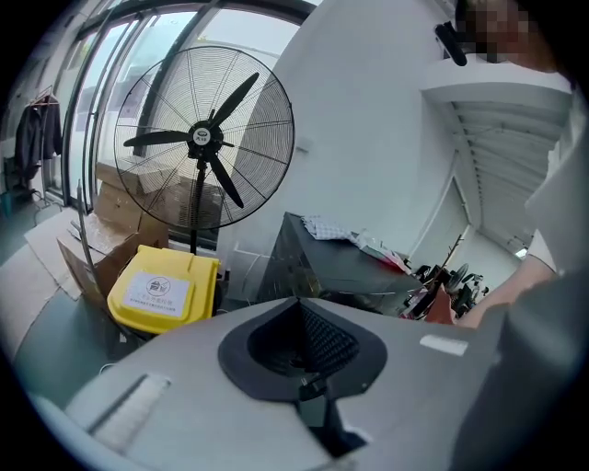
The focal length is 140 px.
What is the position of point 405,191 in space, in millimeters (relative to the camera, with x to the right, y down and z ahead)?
(1045, -399, 1102)

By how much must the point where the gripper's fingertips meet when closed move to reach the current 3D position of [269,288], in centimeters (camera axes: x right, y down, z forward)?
(-13.9, 21.2, 52.2)

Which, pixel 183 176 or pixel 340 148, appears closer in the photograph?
pixel 183 176

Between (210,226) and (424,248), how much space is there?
10.869 ft

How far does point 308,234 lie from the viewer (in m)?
0.506

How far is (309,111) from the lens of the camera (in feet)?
2.196

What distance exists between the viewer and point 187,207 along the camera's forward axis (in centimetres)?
53.8

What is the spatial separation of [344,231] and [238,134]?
0.590m

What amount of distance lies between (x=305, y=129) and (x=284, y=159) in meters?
0.339

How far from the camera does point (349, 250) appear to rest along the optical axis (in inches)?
20.24

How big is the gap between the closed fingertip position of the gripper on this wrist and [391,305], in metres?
0.483

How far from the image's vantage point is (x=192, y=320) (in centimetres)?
32.8

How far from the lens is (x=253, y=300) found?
0.958 meters

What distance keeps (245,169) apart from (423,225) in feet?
7.029

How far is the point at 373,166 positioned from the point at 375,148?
14.0 centimetres

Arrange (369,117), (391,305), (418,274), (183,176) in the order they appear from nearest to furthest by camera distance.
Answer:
1. (391,305)
2. (183,176)
3. (369,117)
4. (418,274)

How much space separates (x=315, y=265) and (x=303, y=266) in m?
0.039

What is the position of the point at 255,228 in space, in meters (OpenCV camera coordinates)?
(-0.282, -0.032, 0.926)

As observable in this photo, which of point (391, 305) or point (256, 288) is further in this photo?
point (256, 288)

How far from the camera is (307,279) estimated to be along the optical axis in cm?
31.9

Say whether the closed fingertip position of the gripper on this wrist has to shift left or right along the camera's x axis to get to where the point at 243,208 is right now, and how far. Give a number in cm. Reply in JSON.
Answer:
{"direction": "left", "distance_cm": 25.6}

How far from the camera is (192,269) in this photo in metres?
0.483

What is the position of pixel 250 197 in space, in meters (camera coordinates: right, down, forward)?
(-0.212, -0.167, 0.613)

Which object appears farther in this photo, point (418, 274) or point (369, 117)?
point (418, 274)

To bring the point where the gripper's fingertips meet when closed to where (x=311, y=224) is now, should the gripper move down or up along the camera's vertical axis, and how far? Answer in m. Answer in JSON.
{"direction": "up", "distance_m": 0.091}

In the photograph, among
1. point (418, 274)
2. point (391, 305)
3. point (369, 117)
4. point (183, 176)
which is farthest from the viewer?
point (418, 274)

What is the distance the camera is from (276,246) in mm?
678
